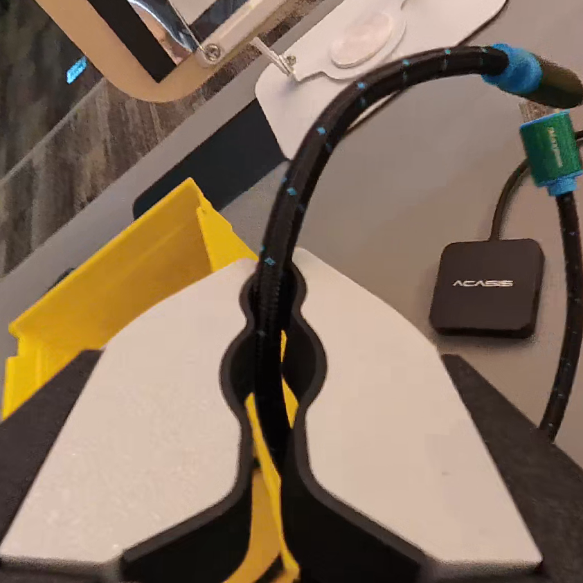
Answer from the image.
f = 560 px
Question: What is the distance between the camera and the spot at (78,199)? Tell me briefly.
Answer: Roughly 242.3 centimeters from the viewpoint.

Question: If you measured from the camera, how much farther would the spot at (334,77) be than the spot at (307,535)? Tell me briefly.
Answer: I'd say 44.9 centimeters.

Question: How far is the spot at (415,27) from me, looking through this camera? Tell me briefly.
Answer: Its depth is about 49.3 centimeters.

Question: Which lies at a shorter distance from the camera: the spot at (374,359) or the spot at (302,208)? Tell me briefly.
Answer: Should be the spot at (374,359).

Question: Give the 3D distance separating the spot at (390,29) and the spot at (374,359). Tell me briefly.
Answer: 48.1 centimeters or so.

